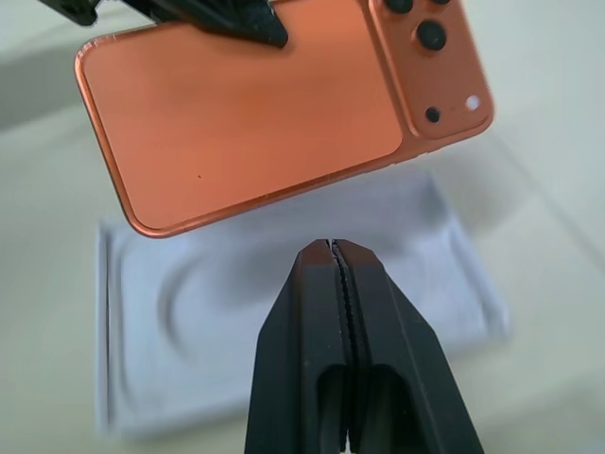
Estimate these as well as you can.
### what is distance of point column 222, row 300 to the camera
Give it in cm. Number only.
19.2

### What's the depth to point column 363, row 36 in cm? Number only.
14.6

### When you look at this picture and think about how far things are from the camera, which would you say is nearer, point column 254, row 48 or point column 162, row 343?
point column 254, row 48

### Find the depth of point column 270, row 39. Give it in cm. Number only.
13.8

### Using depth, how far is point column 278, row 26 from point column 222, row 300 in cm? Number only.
12.9

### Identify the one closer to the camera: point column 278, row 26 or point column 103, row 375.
point column 278, row 26

